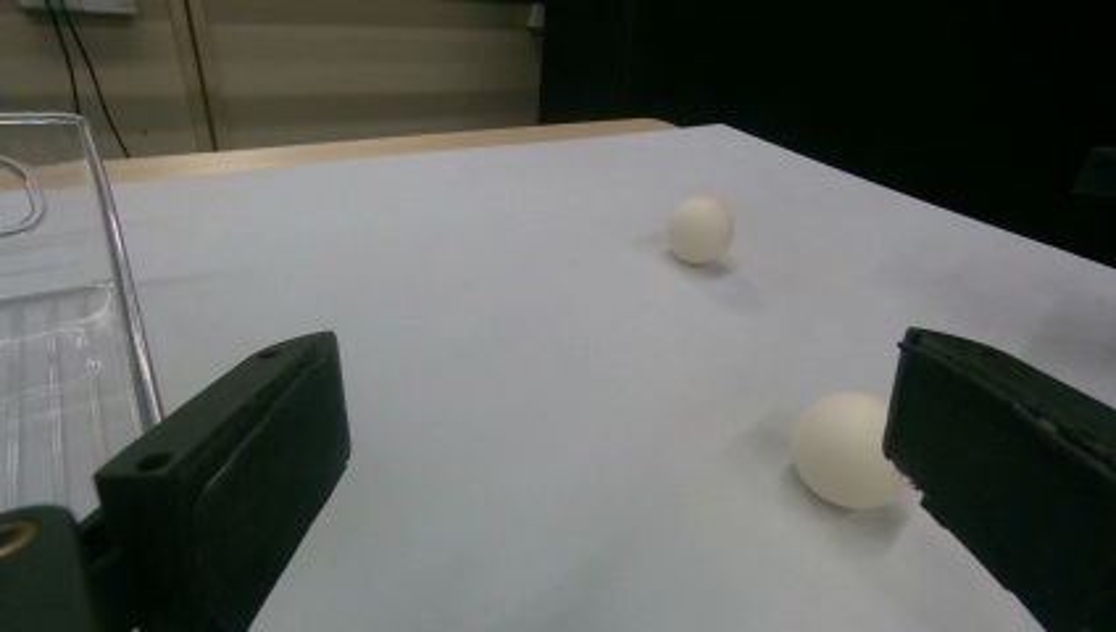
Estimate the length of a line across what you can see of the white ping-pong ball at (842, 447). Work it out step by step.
Physical size ≈ 3.6 cm
Edge pixels: (829, 397), (859, 506)
Size in the image = √((859 − 829)² + (506 − 397)²) = 113 px
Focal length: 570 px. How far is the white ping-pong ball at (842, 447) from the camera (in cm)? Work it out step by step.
Depth = focal length × physical size / size in the image = 570 × 3.6 / 113 = 18.2 cm
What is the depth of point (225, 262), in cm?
27.2
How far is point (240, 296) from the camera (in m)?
0.251
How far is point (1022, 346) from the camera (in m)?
0.319
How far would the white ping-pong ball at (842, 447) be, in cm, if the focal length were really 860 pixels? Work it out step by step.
Depth = focal length × physical size / size in the image = 860 × 3.6 / 113 = 27.4 cm
